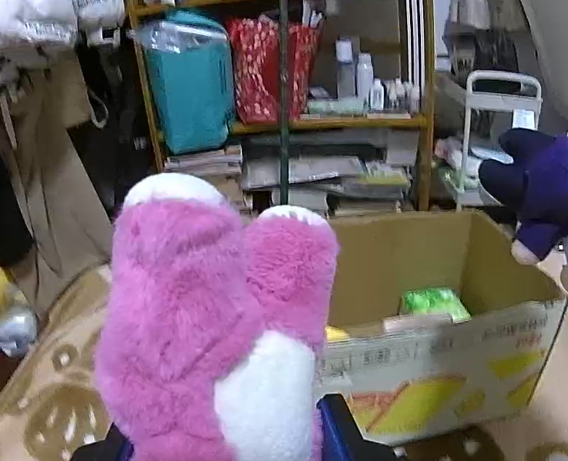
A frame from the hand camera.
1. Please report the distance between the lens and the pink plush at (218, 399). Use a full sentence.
Looking through the camera, the pink plush at (218, 399) is about 8.7 centimetres away.
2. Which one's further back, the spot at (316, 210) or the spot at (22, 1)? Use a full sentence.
Of the spot at (316, 210) and the spot at (22, 1), the one farther from the camera is the spot at (316, 210).
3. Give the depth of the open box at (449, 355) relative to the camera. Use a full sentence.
The depth of the open box at (449, 355) is 25.2 centimetres.
